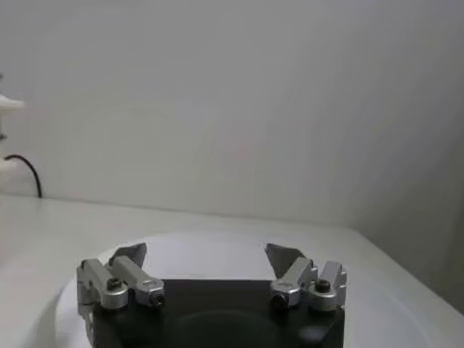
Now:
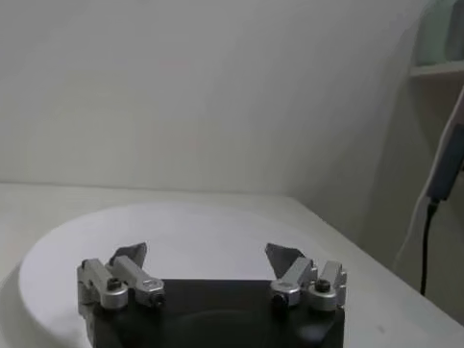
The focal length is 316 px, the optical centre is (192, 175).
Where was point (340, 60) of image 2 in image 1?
[417, 78]
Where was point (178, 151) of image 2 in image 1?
[229, 175]
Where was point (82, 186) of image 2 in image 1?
[129, 206]
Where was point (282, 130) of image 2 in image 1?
[346, 155]
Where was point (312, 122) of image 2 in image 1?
[381, 148]
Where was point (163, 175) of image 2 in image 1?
[213, 199]
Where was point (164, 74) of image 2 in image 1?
[218, 95]
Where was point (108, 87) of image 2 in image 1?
[160, 107]
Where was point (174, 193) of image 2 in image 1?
[223, 219]
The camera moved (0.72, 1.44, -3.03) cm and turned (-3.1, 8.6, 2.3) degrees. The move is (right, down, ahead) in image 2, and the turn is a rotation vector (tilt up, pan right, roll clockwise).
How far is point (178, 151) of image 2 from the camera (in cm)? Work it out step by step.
Same point in image 1: (229, 175)
Lens distortion: small
With the camera's turn undone = (229, 175) rotated by (3.1, -8.6, -2.3) degrees = (181, 157)
Disparity in y = 157 - 151 = 6 px, too small to triangulate
Depth ≈ 64.1 cm
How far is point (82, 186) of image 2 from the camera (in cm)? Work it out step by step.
Same point in image 1: (129, 206)
Lens distortion: small
With the camera's turn undone = (129, 206) rotated by (3.1, -8.6, -2.3) degrees = (79, 193)
Disparity in y = 193 - 186 = 7 px, too small to triangulate
Depth ≈ 63.9 cm
